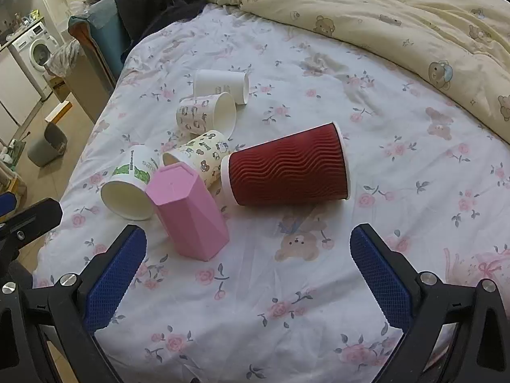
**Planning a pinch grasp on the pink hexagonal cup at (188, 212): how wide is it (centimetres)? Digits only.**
5.5

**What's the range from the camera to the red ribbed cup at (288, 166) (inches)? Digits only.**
9.5

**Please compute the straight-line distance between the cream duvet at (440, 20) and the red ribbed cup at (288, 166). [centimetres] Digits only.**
58.0

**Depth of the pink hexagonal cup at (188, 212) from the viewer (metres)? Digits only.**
0.210

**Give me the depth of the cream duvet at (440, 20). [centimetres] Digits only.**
40.7

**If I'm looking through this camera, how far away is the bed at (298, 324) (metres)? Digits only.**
0.184

